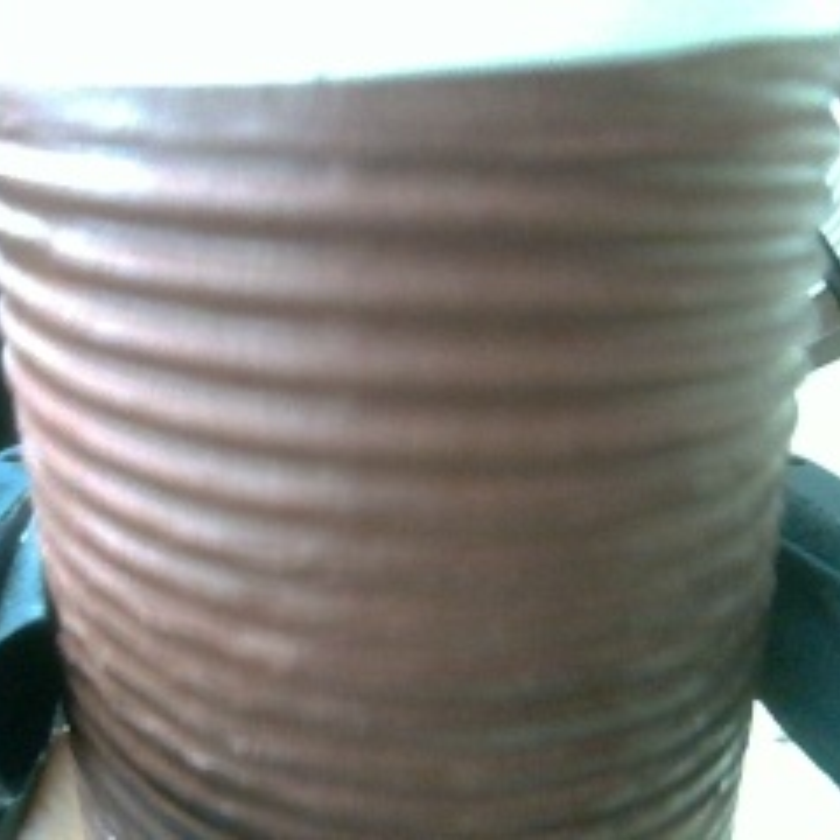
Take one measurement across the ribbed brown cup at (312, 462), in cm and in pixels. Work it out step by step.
True size ≈ 6.4 cm
Endpoints: (32, 477), (784, 437)
Size in pixels = √((784 − 32)² + (477 − 437)²) = 753 px
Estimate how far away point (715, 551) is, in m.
0.062
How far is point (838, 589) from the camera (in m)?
0.069
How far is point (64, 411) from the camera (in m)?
0.060
